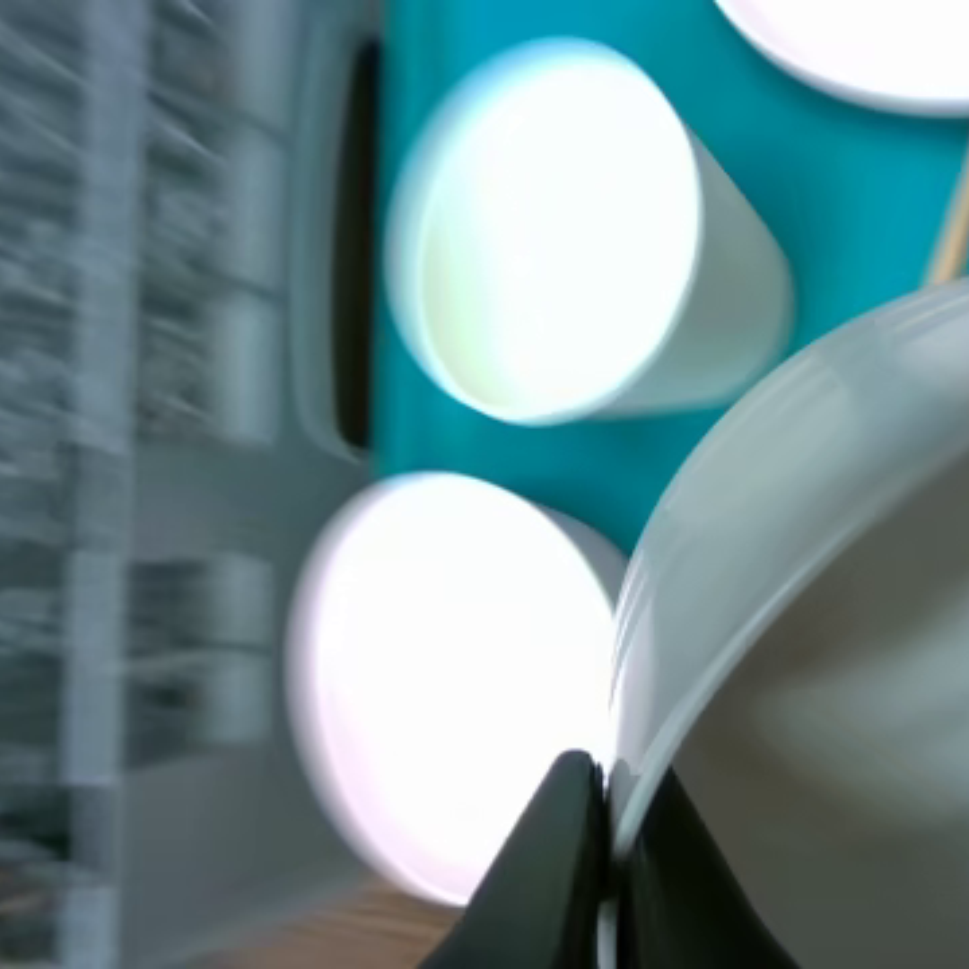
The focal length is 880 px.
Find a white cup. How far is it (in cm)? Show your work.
Location: (590, 273)
Endpoints: (431, 373), (706, 153)
Apparent size = √((706 − 431)² + (373 − 153)²) = 352 px
Actual size ≈ 7.7 cm
Distance = focal length × actual size ÷ apparent size = 880 × 7.7 ÷ 352 = 19.2 cm
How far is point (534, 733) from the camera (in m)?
0.276
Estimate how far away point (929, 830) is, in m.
0.141
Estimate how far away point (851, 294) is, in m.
0.234
